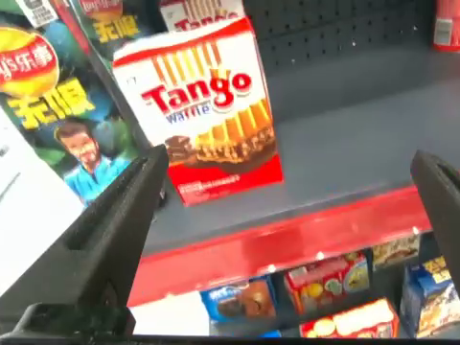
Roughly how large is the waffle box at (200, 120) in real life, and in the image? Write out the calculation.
Real size ≈ 13.7 cm
Edges: (178, 32), (219, 196)
Apparent size = sqrt((219 - 178)^2 + (196 - 32)^2) = 169 px
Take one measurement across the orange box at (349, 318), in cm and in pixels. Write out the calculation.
Real size ≈ 11.8 cm
Edges: (320, 318), (398, 318)
Apparent size = 398 - 320 = 78 px
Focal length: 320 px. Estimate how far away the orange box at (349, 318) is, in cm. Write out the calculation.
Distance from the camera = focal length * real size / apparent size = 320 * 11.8 / 78 = 48.4 cm
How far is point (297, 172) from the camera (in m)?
0.292
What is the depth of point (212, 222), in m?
0.266
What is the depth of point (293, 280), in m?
0.560
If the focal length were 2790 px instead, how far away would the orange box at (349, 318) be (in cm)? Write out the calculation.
Distance from the camera = focal length * real size / apparent size = 2790 * 11.8 / 78 = 422.1 cm
